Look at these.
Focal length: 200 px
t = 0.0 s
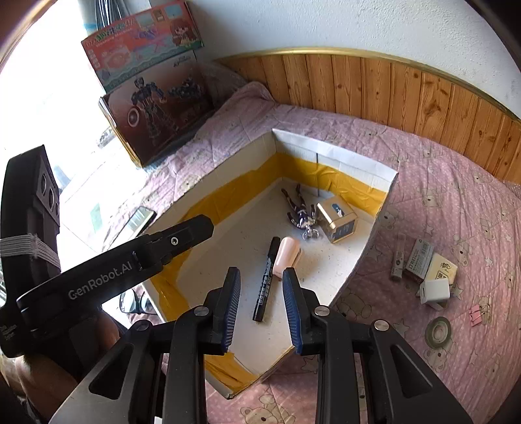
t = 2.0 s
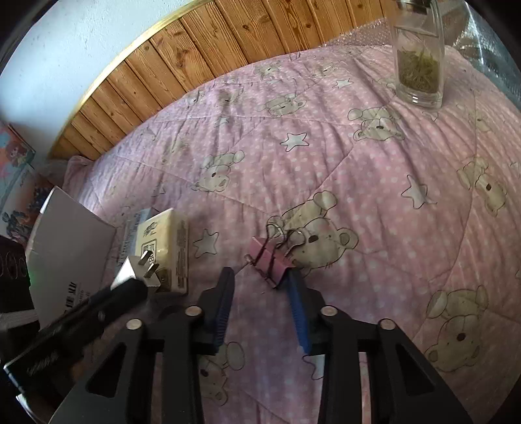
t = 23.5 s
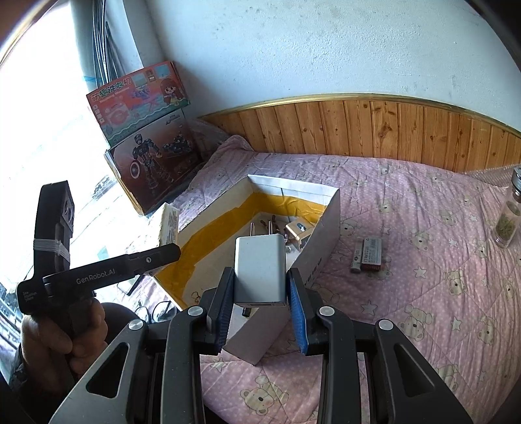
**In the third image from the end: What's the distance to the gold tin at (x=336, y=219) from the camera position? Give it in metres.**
0.275 m.

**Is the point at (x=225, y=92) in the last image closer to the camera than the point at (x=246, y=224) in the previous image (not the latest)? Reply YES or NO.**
NO.

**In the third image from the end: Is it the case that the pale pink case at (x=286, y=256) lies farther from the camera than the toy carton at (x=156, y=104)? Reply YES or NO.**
NO.

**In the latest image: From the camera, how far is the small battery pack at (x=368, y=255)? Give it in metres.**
0.330 m.

